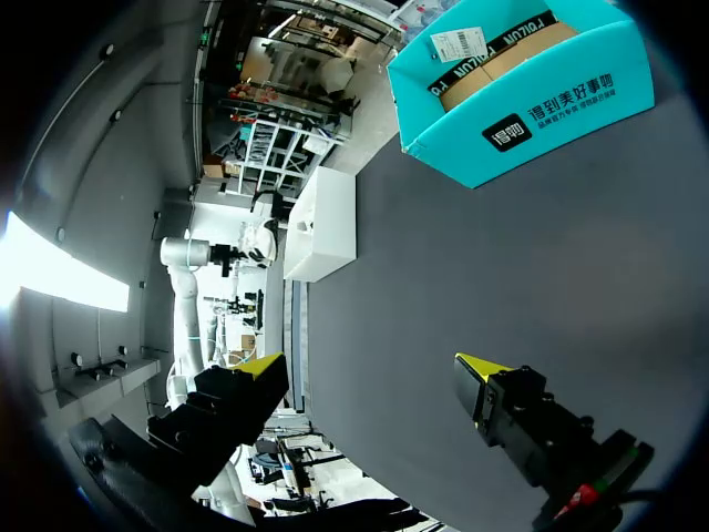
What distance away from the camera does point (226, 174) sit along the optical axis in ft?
13.72

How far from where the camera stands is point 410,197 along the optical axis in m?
0.51

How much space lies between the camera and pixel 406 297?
48.7 cm

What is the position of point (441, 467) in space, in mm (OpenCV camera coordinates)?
(137, 379, 321)

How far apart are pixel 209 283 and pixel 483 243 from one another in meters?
5.02

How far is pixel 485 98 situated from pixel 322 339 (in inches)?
34.47

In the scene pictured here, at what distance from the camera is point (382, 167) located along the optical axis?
620mm

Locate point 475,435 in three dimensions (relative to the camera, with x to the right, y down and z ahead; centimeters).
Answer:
(17.2, 26.7, 28.6)

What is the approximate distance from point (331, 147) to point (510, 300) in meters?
4.05

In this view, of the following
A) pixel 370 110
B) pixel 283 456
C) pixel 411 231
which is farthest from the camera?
pixel 370 110

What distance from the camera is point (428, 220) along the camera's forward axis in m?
0.45

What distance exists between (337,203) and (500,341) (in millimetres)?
586

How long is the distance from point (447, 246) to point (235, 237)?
500.4 centimetres

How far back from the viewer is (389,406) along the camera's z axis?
1.596ft

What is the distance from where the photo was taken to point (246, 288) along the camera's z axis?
4.02 metres

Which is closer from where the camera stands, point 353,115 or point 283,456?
point 283,456

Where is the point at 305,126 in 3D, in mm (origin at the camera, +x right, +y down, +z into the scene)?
(-975, -2160, 2856)

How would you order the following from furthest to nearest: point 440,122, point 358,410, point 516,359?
1. point 358,410
2. point 516,359
3. point 440,122

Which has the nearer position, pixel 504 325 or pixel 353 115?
pixel 504 325

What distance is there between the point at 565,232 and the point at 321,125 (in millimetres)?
3536

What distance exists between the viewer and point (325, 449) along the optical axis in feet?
8.17

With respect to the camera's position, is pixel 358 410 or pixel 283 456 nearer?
pixel 358 410

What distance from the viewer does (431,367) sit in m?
0.40
